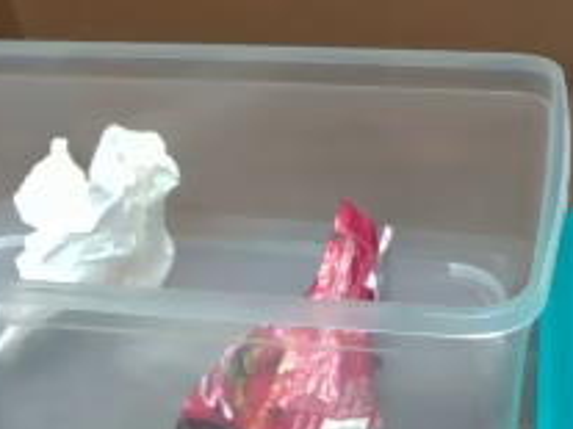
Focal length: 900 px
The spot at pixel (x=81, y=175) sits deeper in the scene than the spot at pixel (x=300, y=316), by 19 cm.
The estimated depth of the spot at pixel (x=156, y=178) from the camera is 36 cm.
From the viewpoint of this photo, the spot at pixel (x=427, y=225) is 42 cm away.
